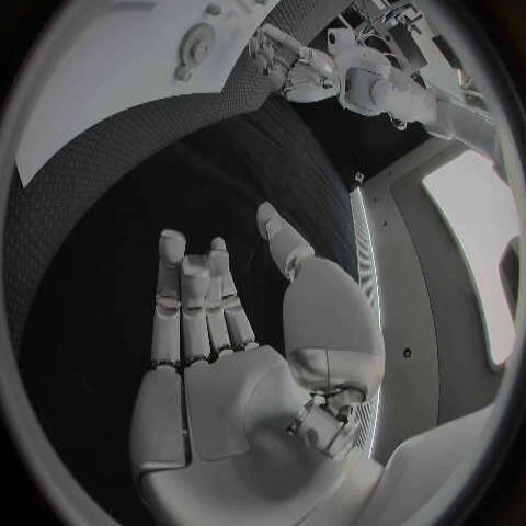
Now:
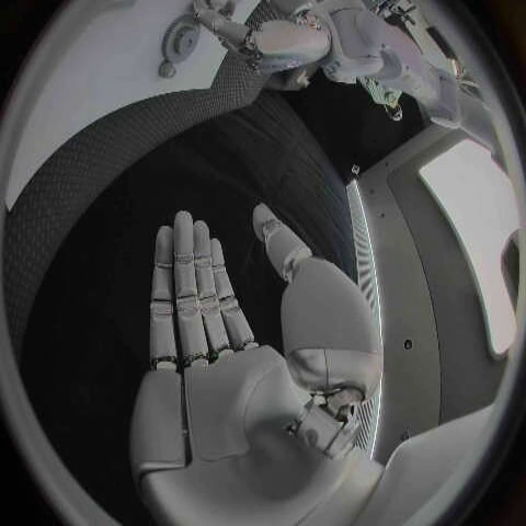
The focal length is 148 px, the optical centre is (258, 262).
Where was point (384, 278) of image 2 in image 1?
[384, 286]
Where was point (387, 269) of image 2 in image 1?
[388, 276]
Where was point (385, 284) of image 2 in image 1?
[385, 291]
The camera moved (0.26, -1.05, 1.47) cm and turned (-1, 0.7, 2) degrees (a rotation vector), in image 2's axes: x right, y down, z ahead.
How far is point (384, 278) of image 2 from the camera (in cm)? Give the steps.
In image 1: (384, 286)
Lens distortion: too large to triangulate
Depth ≈ 164.3 cm
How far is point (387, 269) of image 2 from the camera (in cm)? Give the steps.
In image 1: (388, 276)
Lens distortion: too large to triangulate
Depth ≈ 163.9 cm
